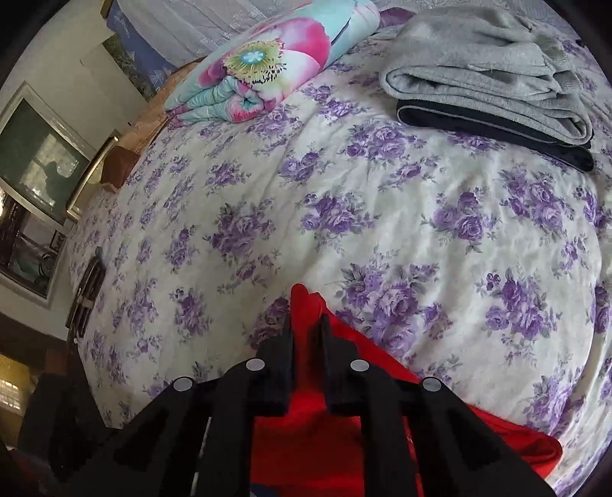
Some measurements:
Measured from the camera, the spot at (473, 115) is 15.2 centimeters away.
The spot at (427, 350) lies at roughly 12.0 centimeters from the camera.
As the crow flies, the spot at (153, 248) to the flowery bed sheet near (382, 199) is 28.1 centimeters.
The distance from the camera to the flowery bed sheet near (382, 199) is 17.6 centimeters.
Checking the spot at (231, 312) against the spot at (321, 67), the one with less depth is the spot at (231, 312).
